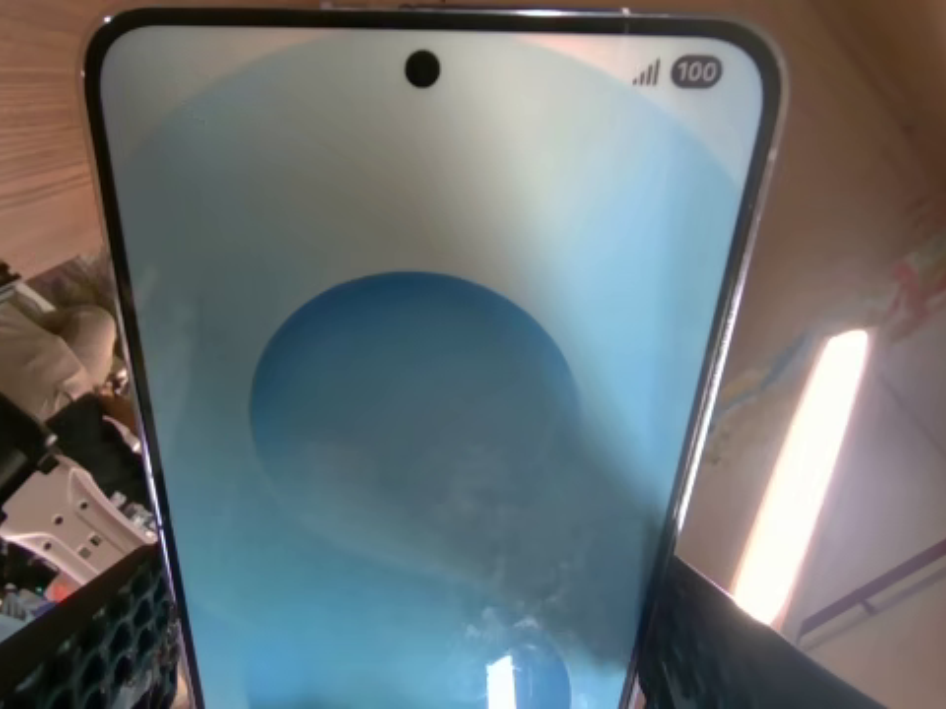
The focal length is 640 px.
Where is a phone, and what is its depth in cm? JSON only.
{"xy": [428, 195], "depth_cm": 7.0}
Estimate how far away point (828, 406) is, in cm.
210.1
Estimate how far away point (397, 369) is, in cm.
7.9
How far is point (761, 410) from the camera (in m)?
2.257
